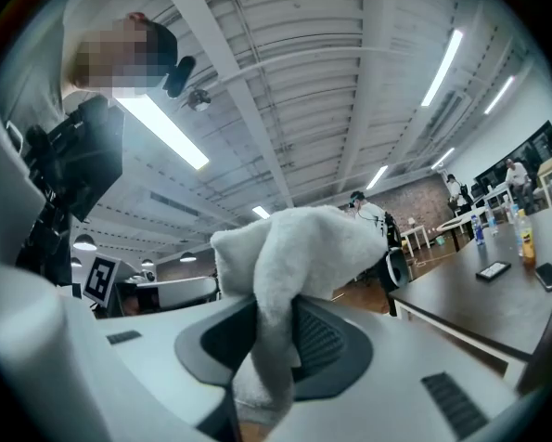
> I'm trying to figure out if the spot at [288, 117] or the spot at [262, 197] is closer to the camera. Which?
the spot at [288, 117]
> So which is further, the spot at [397, 172] or the spot at [237, 174]?
the spot at [397, 172]
> Please report the distance between the lens and the spot at [209, 154]. Use centimeters.
204 cm
> Can you measure the spot at [237, 174] to the spot at [209, 154]? Use centimeters.
76 cm
> So how far away from us is the spot at [191, 198] in this picture? Use centimeters.
271 cm
> Estimate the camera's range to the spot at [331, 103]. Use centimeters.
164 cm
> If you stretched a string from the spot at [397, 172] straight to the spot at [331, 103], how long would it be? Use centimeters.
402 cm
